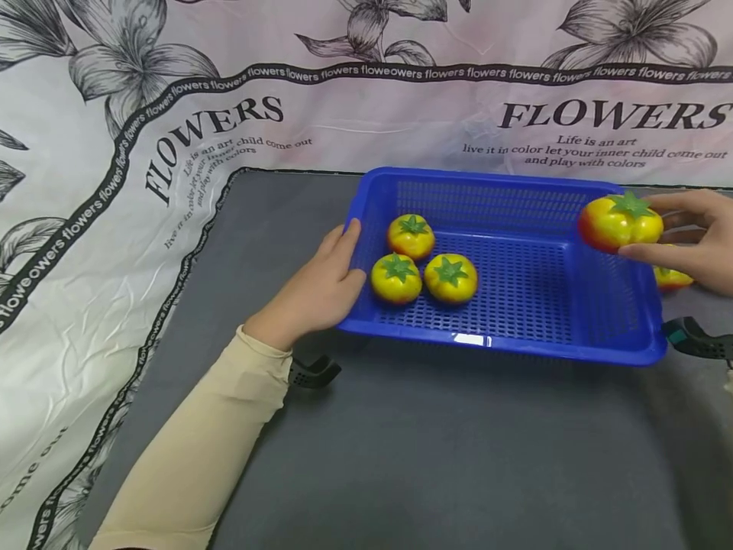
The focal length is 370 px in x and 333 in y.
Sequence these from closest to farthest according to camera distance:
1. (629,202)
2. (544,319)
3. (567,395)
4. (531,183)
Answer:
(629,202) → (567,395) → (544,319) → (531,183)

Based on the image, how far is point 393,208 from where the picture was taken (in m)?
0.541

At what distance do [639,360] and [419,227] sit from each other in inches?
11.80

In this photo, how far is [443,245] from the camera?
22.01 inches

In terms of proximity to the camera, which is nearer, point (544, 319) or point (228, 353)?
point (228, 353)

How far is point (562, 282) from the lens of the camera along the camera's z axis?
1.661 ft

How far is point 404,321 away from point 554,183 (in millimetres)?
310

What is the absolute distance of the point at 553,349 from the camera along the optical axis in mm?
358

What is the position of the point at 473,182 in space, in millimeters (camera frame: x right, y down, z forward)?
(160, -153, 544)

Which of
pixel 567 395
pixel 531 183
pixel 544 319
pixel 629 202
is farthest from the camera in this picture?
pixel 531 183

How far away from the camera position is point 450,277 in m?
0.458

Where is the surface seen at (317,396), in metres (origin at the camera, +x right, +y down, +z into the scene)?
(-0.060, 0.165, 0.458)

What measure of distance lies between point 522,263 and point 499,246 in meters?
0.044

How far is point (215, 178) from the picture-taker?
2.073 ft

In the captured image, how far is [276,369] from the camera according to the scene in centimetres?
36.9

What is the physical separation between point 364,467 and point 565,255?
416mm

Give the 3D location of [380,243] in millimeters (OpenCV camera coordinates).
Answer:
(21, -50, 531)

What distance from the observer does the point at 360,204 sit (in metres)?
0.479

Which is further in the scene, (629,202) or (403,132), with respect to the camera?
(403,132)

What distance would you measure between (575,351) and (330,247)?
284mm

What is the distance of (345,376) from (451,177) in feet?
1.142

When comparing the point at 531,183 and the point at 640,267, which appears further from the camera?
the point at 531,183

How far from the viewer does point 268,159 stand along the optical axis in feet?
2.154
